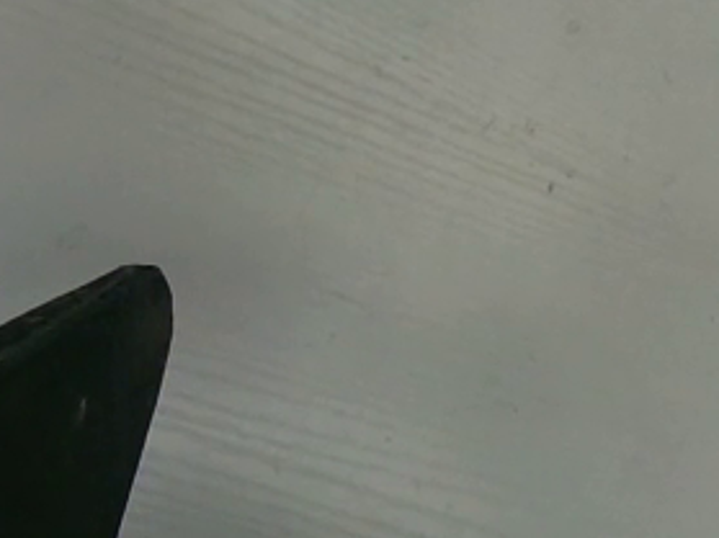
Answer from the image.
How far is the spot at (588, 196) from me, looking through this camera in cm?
28.0
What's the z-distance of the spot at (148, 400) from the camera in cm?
15.2
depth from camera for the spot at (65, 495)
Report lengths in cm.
12.6
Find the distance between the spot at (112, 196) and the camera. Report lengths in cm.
24.3
